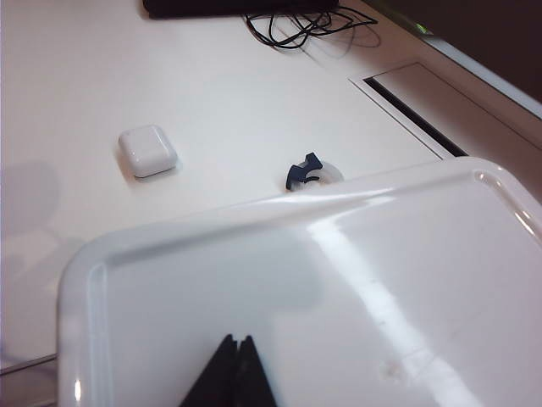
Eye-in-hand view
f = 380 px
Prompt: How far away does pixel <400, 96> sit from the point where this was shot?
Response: 46.4 cm.

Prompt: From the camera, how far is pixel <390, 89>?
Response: 47.2 cm.

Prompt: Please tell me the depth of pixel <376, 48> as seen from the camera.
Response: 53.1 cm.

